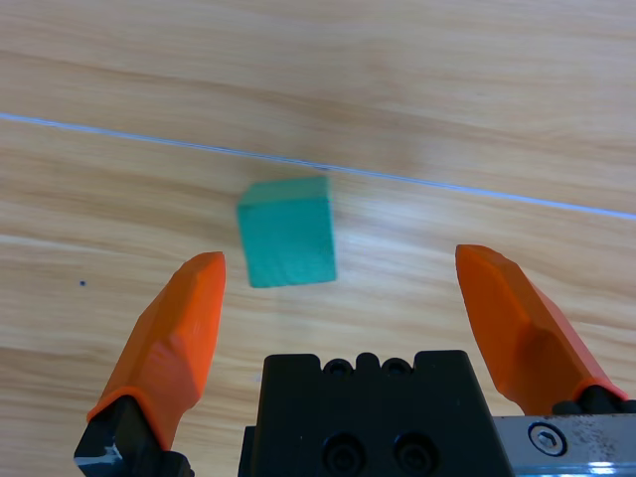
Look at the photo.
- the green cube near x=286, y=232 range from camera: 0.17 metres.
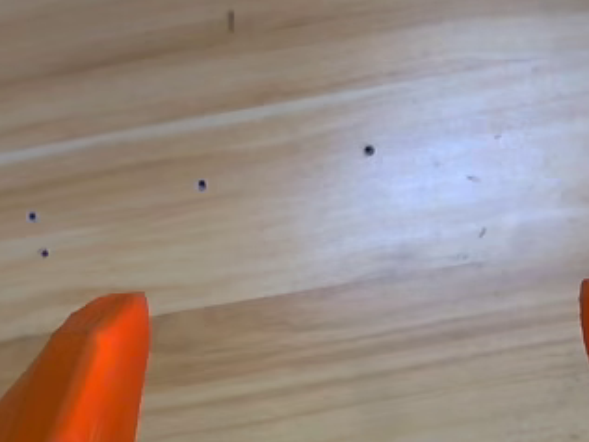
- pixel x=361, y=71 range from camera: 0.28 metres.
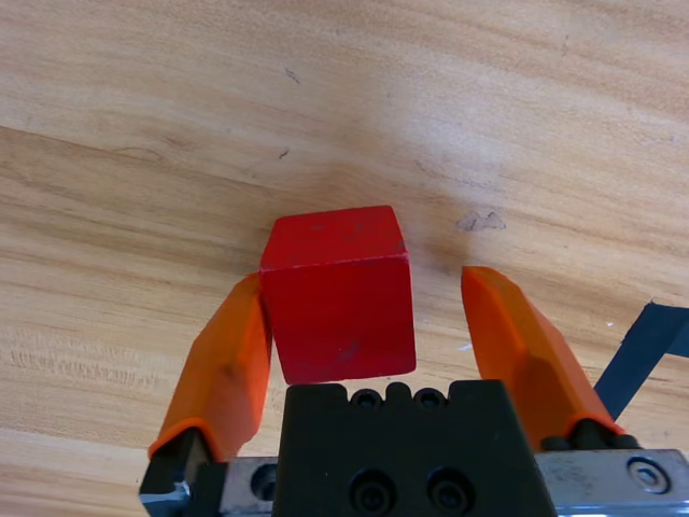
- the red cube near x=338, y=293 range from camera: 0.11 metres.
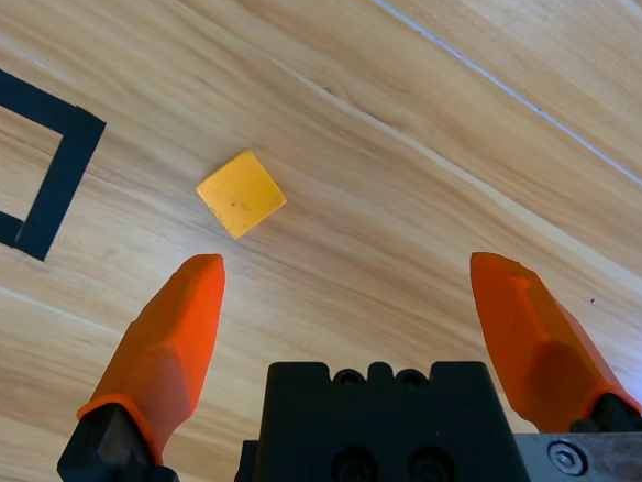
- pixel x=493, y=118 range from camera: 0.31 metres.
